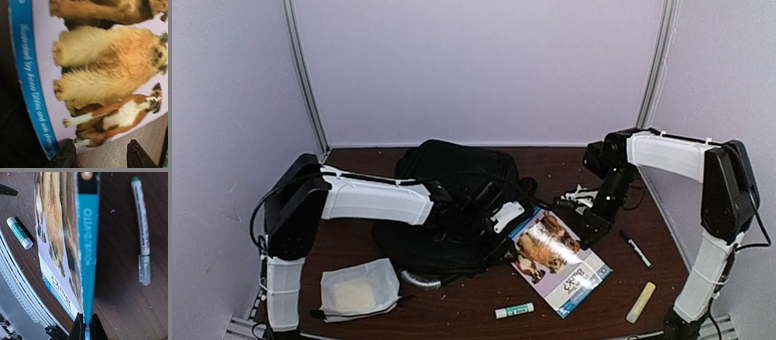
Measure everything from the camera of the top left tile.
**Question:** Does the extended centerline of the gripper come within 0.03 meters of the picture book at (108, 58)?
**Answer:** no

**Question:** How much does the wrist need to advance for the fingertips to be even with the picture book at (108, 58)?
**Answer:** 0.028 meters

